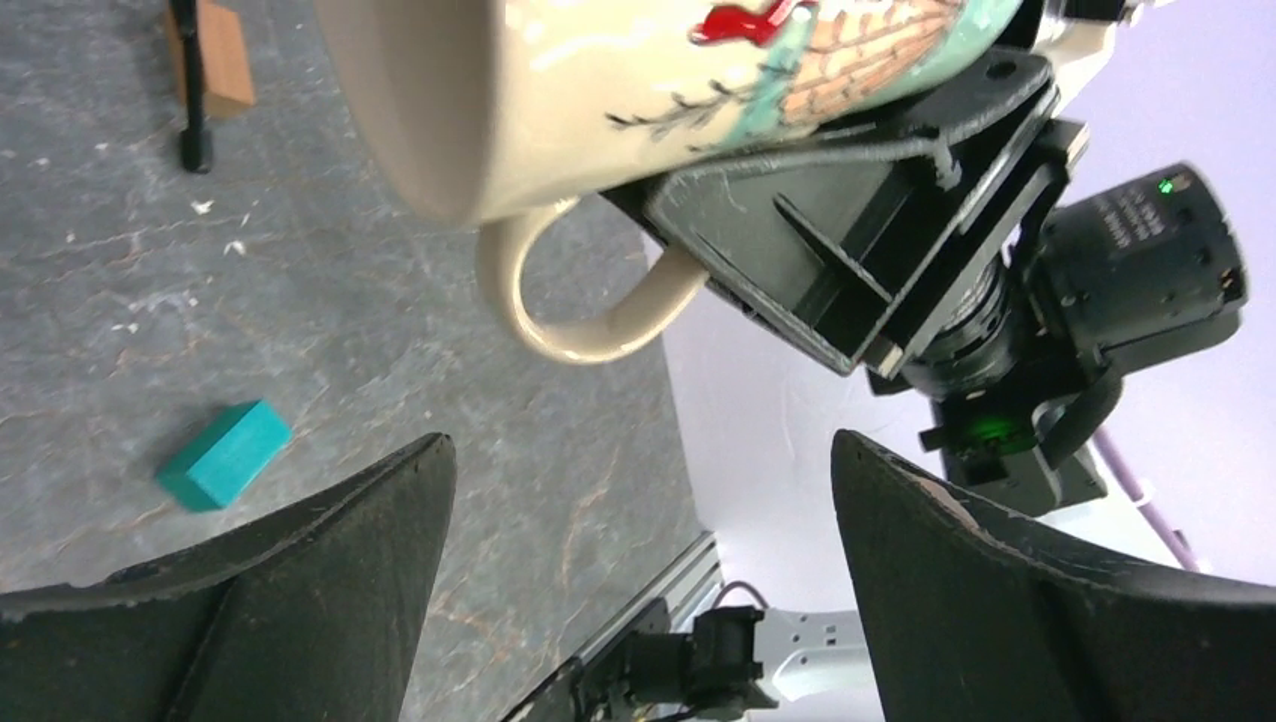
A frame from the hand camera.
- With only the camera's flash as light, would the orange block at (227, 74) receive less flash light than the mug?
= yes
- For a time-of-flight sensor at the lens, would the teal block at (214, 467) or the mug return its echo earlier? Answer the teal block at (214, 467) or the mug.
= the mug
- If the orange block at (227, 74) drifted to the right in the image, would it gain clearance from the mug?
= no
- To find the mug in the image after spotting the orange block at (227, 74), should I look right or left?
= right
